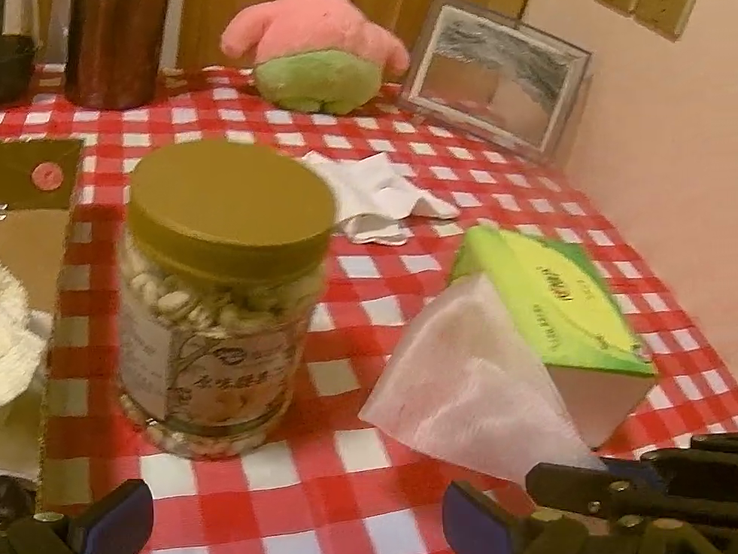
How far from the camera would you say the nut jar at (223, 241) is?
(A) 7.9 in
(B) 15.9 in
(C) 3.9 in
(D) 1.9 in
A
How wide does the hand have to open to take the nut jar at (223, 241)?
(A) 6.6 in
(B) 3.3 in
B
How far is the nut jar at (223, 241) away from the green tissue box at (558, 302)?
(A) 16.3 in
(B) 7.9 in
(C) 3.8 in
B
